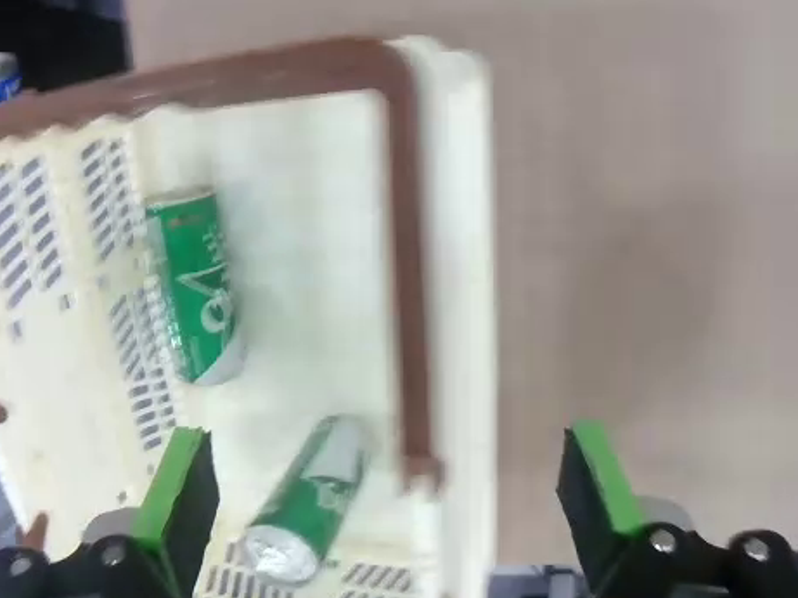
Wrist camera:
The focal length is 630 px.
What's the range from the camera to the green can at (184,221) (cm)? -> 38 cm
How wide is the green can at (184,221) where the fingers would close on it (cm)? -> 4 cm
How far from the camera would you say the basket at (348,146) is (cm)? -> 39 cm
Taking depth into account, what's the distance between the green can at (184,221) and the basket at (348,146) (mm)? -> 113 mm
